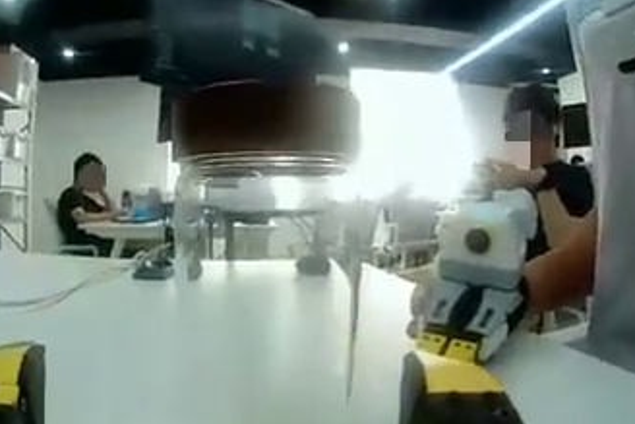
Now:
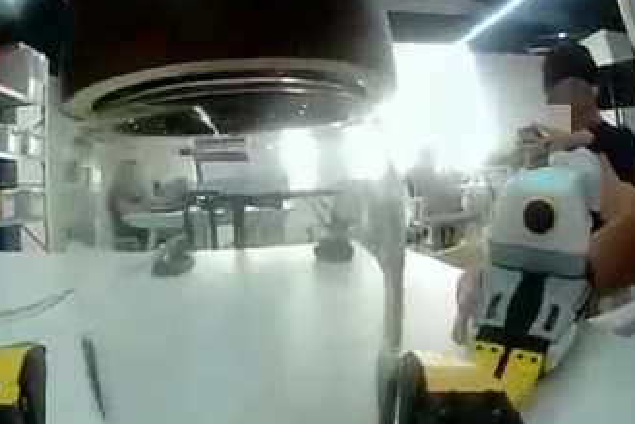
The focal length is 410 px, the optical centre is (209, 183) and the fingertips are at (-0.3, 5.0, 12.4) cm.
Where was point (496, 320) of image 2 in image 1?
[441, 318]
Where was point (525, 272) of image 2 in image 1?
[468, 284]
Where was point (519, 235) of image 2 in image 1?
[462, 254]
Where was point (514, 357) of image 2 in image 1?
[452, 344]
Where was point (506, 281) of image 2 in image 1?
[451, 290]
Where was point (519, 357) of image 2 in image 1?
[457, 344]
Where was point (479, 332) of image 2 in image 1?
[426, 326]
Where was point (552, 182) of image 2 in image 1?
[491, 214]
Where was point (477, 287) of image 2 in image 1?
[427, 294]
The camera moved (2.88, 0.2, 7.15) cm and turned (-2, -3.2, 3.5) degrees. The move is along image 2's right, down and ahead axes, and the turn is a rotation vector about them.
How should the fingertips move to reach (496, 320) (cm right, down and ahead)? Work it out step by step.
Same point in image 1: (441, 318)
Lens distortion: too large to triangulate
Depth by eye ≈ 19.7 cm
Right of the camera ≈ 17.8 cm
Down from the camera ≈ 8.5 cm
From the fingertips = (right, down, depth) - fingertips = (17.8, 8.5, 19.7) - (-0.3, 5.0, 12.4) = (18.1, 3.5, 7.3) cm
Between the fingers? no
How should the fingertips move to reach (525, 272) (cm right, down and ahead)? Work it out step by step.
Same point in image 1: (468, 284)
Lens distortion: too large to triangulate
Depth by eye ≈ 21.3 cm
Right of the camera ≈ 21.6 cm
Down from the camera ≈ 6.1 cm
From the fingertips = (right, down, depth) - fingertips = (21.6, 6.1, 21.3) - (-0.3, 5.0, 12.4) = (21.9, 1.1, 8.9) cm
Between the fingers? no
